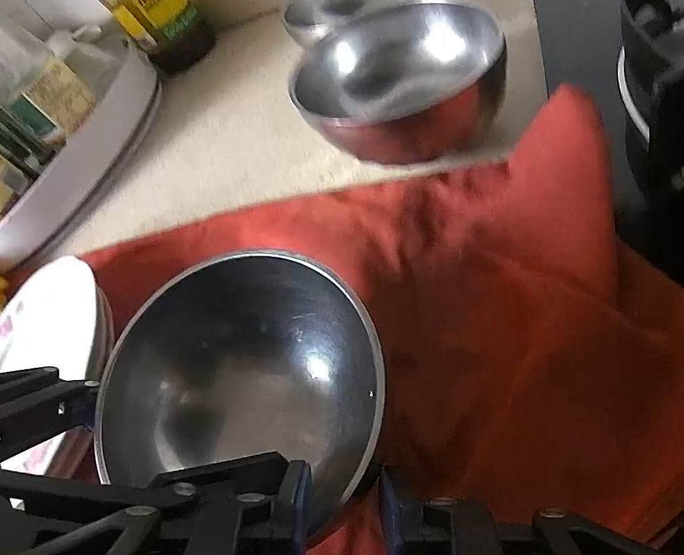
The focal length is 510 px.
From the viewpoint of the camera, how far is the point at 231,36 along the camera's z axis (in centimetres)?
47.6

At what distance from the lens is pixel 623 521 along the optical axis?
4.77 inches

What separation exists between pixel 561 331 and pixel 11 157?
17.31 inches

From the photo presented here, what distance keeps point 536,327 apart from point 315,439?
8.3 cm

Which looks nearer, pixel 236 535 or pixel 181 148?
pixel 236 535

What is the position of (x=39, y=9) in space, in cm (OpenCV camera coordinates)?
(-36.9, -35.2, 48.5)

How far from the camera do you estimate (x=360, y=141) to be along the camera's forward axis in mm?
227

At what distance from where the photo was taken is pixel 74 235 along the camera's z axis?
0.396 metres

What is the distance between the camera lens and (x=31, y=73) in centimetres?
32.6

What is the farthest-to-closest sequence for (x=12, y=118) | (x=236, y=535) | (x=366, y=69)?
(x=12, y=118) → (x=366, y=69) → (x=236, y=535)

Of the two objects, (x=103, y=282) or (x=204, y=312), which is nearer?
(x=204, y=312)

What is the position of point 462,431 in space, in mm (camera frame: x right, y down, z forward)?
(45, 55, 175)

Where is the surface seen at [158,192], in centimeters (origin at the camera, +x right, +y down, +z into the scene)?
(-13.9, -6.8, 36.6)

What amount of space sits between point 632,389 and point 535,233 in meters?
0.073

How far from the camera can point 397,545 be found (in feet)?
0.292

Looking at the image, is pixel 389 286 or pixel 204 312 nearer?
pixel 204 312

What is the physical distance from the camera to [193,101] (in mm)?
425

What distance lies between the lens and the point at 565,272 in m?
0.161

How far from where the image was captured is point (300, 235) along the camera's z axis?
262 mm

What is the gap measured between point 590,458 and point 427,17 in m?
0.236

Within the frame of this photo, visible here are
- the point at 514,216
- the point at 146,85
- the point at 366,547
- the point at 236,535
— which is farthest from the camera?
the point at 146,85

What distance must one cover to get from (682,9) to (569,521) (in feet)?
1.054

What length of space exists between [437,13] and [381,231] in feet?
0.432
